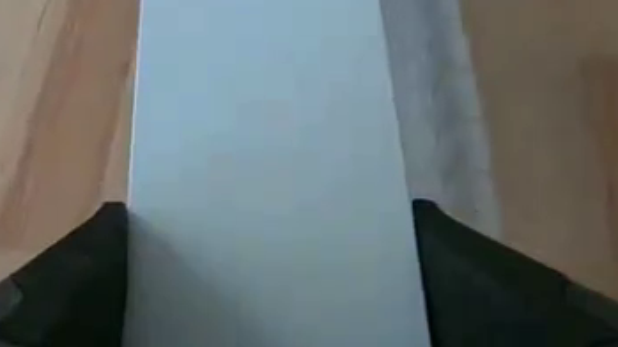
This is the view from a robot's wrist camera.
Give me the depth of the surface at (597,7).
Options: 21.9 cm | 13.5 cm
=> 21.9 cm
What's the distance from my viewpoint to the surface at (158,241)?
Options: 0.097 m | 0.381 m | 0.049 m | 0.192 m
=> 0.097 m
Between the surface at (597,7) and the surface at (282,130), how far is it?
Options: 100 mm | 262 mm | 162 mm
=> 162 mm
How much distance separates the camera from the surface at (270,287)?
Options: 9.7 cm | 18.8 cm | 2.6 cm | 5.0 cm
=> 9.7 cm
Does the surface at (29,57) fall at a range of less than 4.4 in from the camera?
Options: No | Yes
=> No
